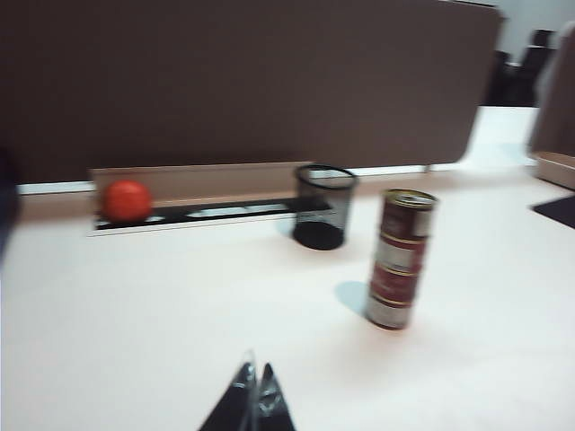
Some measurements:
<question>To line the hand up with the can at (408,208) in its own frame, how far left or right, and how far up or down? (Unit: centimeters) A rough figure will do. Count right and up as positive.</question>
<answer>[+11, -10]</answer>
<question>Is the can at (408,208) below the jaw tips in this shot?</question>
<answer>no</answer>
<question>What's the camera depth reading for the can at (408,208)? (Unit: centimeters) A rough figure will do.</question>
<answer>38</answer>
